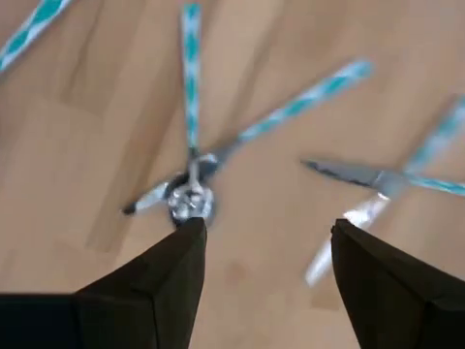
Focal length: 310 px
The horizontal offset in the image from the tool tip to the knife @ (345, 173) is eighty-four millimetres to the right.
